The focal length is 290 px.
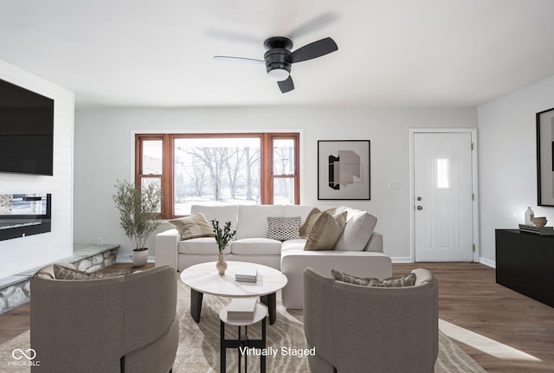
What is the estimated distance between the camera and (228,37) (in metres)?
2.56

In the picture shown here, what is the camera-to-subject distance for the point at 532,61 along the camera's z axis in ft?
10.1

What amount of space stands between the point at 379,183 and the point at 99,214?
4600mm

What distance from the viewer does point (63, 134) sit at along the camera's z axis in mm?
3920

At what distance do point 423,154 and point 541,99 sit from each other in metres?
1.52

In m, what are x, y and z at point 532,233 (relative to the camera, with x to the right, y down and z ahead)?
(2.86, 0.52, 3.27)

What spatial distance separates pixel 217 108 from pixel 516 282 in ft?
15.2

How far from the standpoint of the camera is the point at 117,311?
1.27 metres

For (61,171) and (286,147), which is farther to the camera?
(286,147)

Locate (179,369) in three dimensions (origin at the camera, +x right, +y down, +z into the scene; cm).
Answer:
(-62, 116, 185)

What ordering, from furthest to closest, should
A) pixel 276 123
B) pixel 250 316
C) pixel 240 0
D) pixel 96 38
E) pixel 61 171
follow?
pixel 276 123
pixel 61 171
pixel 96 38
pixel 240 0
pixel 250 316

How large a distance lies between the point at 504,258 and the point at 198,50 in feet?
13.8

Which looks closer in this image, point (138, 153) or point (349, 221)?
point (349, 221)

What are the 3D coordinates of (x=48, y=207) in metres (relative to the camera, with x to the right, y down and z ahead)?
(-2.86, 0.26, 3.67)

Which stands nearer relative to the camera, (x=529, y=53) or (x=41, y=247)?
(x=529, y=53)

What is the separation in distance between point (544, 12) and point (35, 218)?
532 centimetres

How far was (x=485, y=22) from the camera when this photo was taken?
2342 millimetres

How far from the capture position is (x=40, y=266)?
136 inches

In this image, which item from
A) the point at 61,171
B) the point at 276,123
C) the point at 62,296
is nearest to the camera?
the point at 62,296

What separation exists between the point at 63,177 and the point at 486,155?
616 cm

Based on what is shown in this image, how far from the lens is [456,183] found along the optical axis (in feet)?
15.3

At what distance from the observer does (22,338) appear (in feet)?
7.29

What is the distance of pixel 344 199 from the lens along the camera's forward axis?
4.70 m
